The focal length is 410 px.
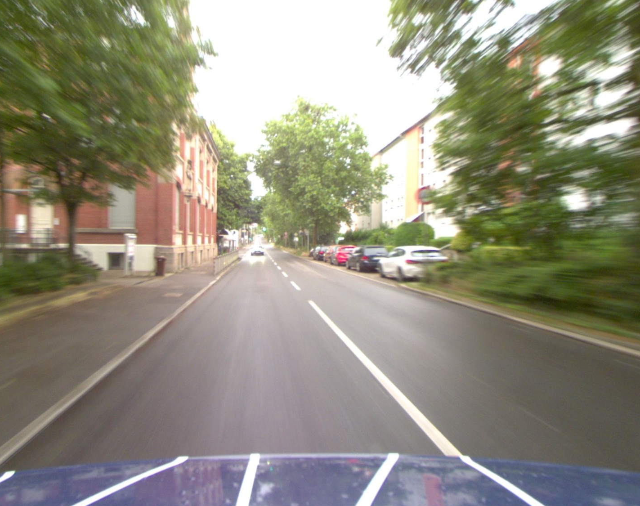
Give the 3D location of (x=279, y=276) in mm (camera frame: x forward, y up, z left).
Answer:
(20324, -1185, 2226)

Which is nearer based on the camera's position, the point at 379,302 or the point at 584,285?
the point at 584,285

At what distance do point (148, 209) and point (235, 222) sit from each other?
74.4 ft

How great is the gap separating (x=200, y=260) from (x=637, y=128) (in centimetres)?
2462

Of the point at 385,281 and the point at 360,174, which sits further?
the point at 360,174

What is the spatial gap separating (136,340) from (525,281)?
25.9 ft

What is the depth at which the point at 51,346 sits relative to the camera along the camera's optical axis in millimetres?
6095

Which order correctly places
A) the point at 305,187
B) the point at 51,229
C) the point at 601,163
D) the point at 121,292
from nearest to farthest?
the point at 601,163 < the point at 121,292 < the point at 51,229 < the point at 305,187

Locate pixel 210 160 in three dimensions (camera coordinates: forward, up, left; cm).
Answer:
(3548, 827, 1008)

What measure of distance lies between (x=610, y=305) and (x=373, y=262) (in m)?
15.6

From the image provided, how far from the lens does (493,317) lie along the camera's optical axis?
29.4 ft

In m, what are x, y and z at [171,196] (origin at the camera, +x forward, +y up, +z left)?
(19.69, 2.87, 7.60)

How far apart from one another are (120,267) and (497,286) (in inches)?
680

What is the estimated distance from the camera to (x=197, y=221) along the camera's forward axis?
2733 cm

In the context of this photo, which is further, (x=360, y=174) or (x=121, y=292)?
(x=360, y=174)

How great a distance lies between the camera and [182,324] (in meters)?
8.57

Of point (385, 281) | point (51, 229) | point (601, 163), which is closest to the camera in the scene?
point (601, 163)

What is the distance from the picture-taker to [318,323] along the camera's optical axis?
8.58 metres

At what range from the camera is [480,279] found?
11.0 metres

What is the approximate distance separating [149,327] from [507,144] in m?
9.29

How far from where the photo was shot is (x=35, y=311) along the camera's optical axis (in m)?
8.59

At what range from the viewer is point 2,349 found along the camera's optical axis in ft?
19.1

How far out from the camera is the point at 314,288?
582 inches
